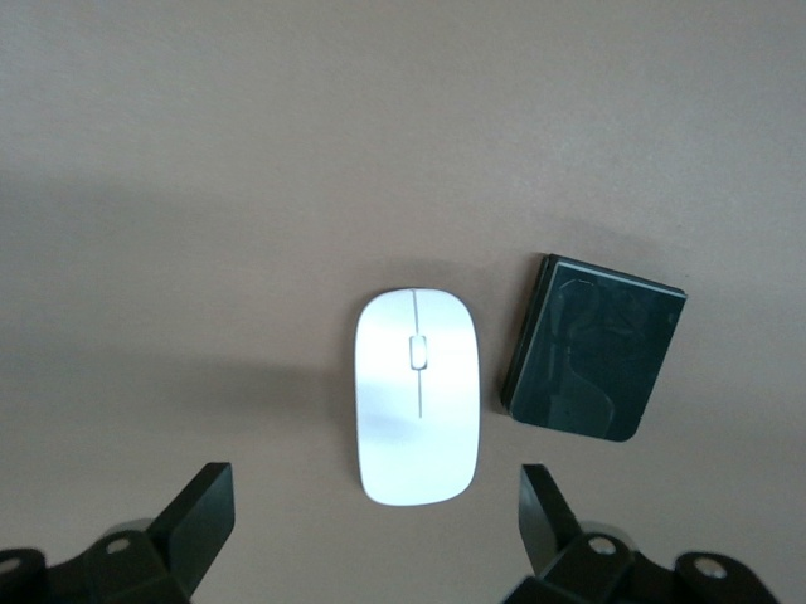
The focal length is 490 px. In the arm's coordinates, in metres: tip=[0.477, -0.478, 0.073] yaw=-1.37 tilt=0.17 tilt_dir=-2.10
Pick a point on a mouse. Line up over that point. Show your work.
Mouse: pixel (418, 409)
Spot straight below the gripper: (368, 425)
Gap right in the picture ≈ 0.022 m
Gap up in the picture ≈ 0.007 m
Picture right, in the arm's axes = (cos(yaw), sin(yaw)) = (cos(-1.37), sin(-1.37)) = (0.199, -0.980)
Picture up, in the arm's axes = (-sin(yaw), cos(yaw)) = (0.980, 0.199)
Move = gap right × picture right + gap up × picture up = 0.022 × (0.199, -0.980) + 0.007 × (0.980, 0.199) = (0.011, -0.020) m
New position = tip + move = (0.477, -0.478) + (0.011, -0.020) = (0.488, -0.498) m
Length of the move = √(0.011² + (-0.020)²) = 0.023 m
Lined up to begin with (within 0.02 m)? 0.023 ≥ 0.02, so no
